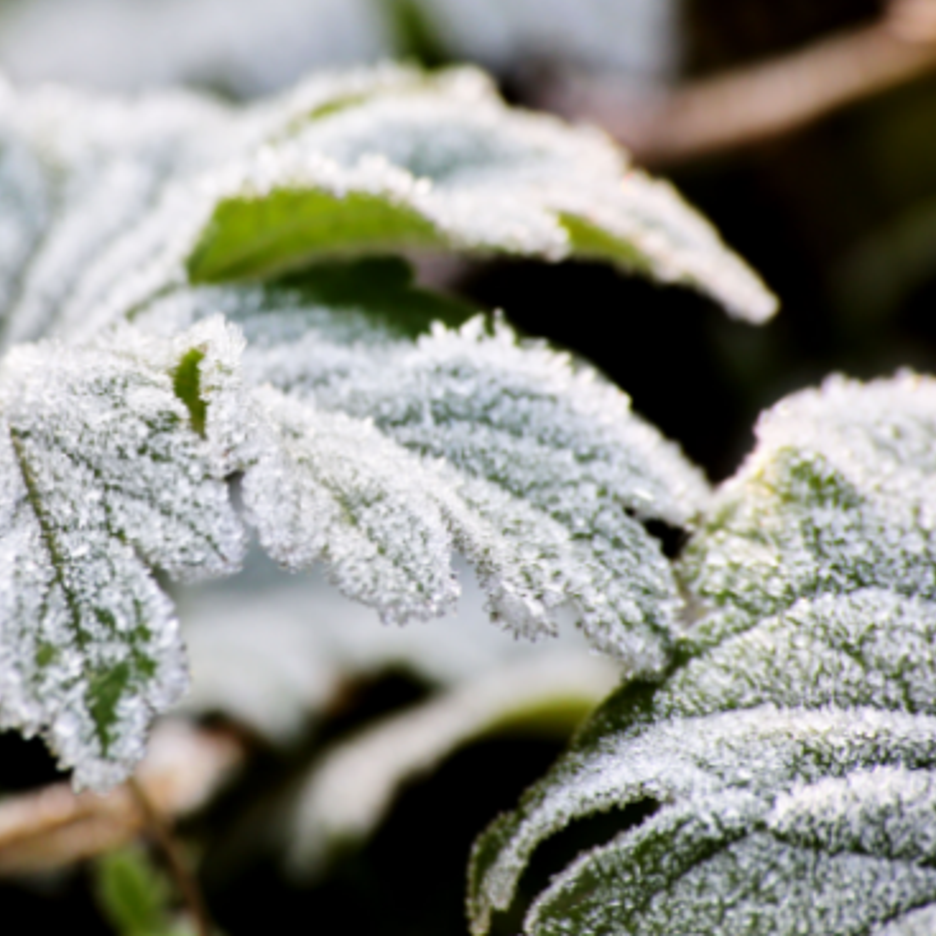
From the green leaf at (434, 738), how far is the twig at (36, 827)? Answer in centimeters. About 2.5 cm
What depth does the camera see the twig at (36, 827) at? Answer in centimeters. About 11.7 cm
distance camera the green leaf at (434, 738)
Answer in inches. About 4.7 in
